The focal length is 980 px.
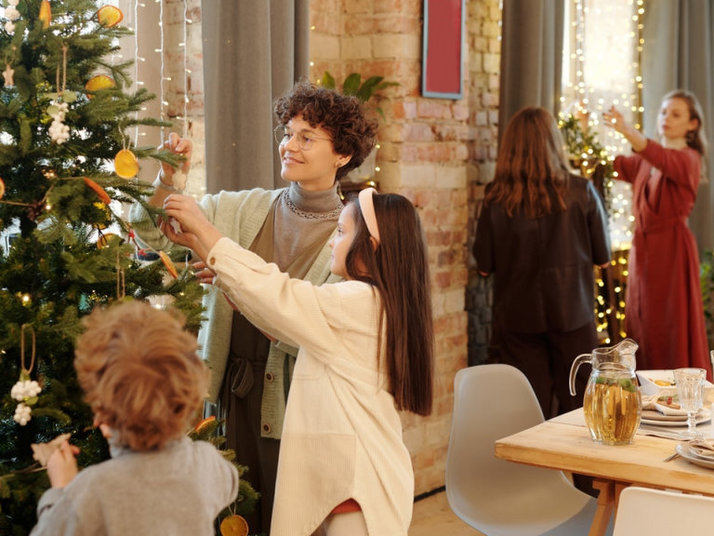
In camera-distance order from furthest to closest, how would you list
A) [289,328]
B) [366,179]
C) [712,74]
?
[712,74], [366,179], [289,328]

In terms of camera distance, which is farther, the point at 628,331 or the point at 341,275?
the point at 628,331

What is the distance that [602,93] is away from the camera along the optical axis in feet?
19.5

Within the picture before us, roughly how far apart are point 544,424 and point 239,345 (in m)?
0.83

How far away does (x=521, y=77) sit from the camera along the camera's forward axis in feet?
14.5

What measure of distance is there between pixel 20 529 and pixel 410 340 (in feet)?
2.88

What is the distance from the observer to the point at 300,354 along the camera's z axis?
7.13 feet

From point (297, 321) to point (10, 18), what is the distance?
806 mm

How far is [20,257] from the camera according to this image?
1.81m

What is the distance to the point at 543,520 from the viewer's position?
2797 millimetres

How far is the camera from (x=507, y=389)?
2972 millimetres

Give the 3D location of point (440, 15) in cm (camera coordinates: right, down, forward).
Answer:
(34, -103, 403)

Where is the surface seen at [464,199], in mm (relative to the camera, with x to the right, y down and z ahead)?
(470, -299, 4312)

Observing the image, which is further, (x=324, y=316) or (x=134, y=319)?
(x=324, y=316)

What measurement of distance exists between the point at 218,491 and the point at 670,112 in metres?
3.99

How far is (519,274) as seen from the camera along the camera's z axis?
13.4 feet

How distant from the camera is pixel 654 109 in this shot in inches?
242

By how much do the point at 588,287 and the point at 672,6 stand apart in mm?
2820

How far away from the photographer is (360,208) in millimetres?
2166

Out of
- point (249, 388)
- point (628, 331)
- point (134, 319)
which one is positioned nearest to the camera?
point (134, 319)

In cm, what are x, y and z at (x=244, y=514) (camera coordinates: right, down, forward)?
(-25, 54, 217)

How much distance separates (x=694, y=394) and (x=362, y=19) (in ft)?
6.94

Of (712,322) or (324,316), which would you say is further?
(712,322)
